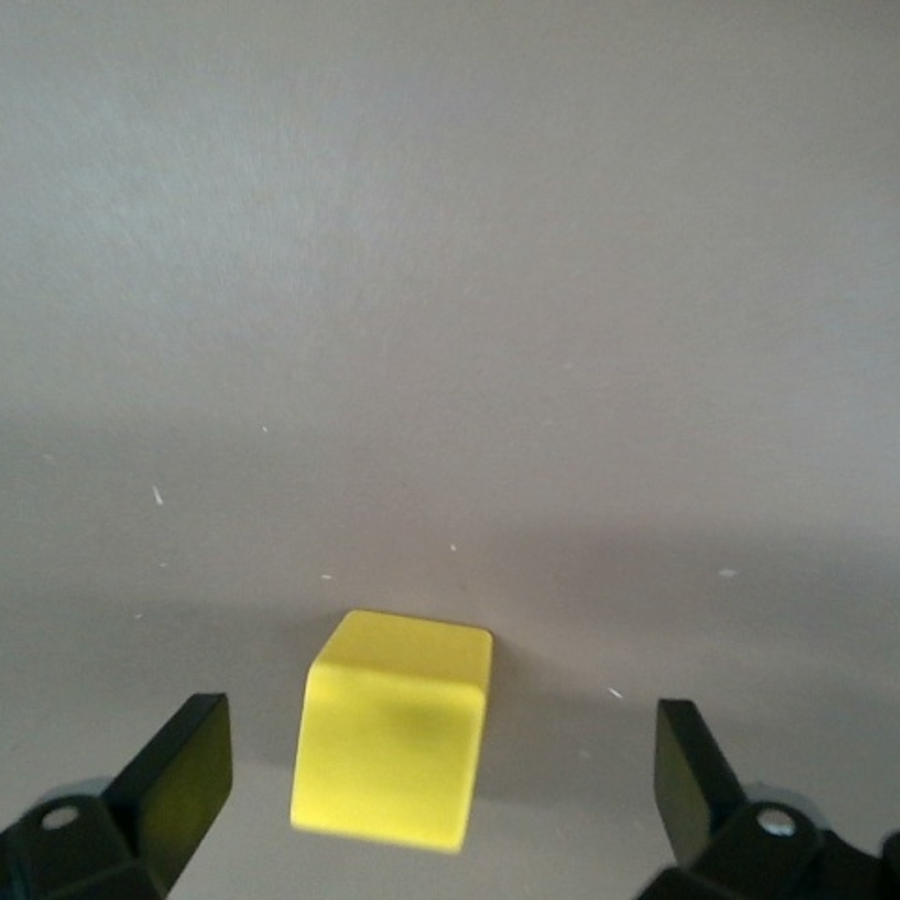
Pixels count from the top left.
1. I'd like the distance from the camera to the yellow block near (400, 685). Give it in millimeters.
Close to 204 mm.
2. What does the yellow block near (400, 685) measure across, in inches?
Probably around 2.0 in.
